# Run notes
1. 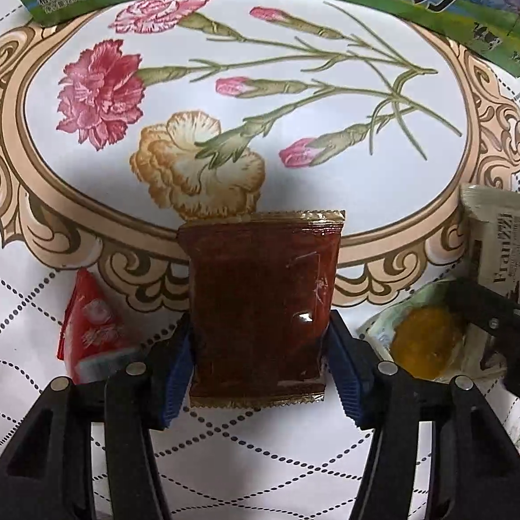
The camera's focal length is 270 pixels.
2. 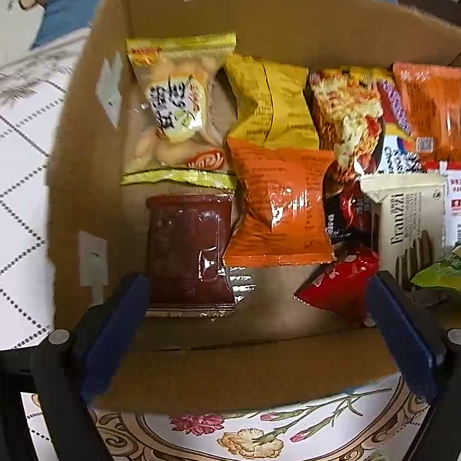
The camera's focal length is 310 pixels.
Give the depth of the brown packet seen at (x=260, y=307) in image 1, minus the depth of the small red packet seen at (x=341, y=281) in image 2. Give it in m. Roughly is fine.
-0.10 m
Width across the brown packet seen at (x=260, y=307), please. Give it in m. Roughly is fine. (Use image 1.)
~0.05 m
